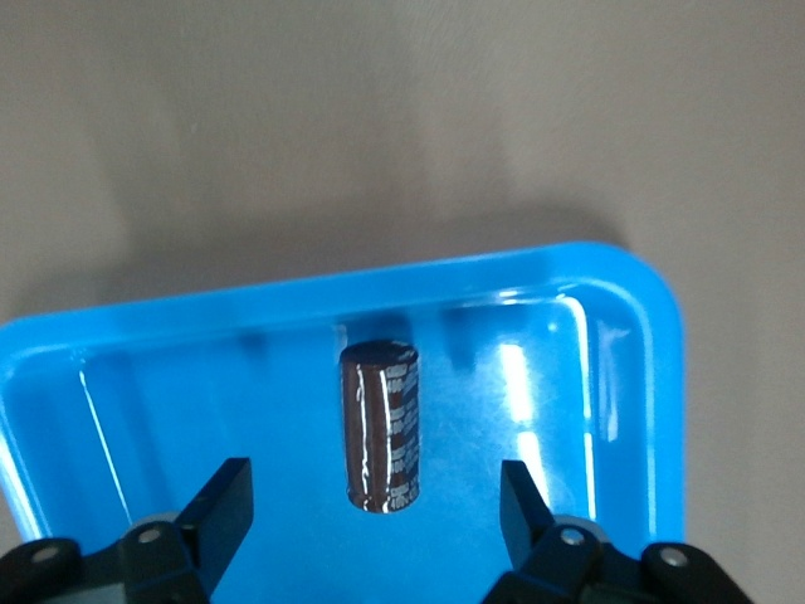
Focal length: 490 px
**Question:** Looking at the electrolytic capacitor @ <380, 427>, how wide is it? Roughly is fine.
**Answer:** 28 mm

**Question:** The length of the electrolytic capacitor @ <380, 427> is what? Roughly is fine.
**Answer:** 67 mm

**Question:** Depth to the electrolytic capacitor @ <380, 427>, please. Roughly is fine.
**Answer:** 176 mm

